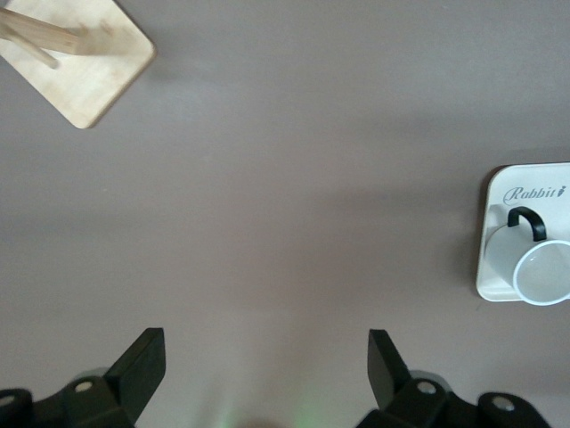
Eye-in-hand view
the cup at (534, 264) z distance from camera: 517 millimetres
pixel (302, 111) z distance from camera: 478 millimetres
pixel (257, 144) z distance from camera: 494 millimetres
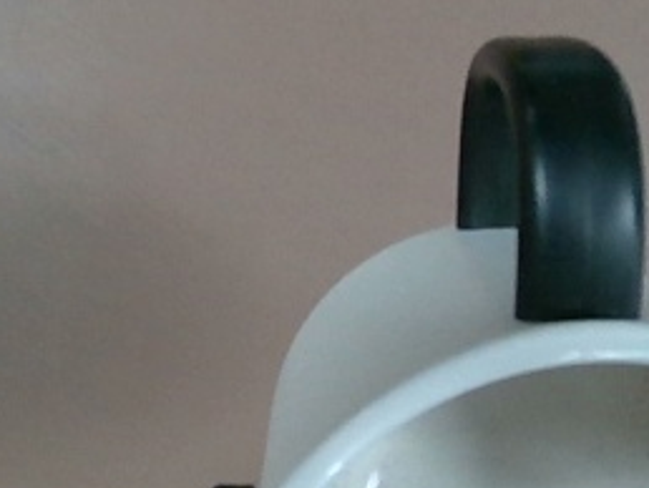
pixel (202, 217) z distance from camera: 385 millimetres
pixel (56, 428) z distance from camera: 383 millimetres
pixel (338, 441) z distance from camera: 117 millimetres
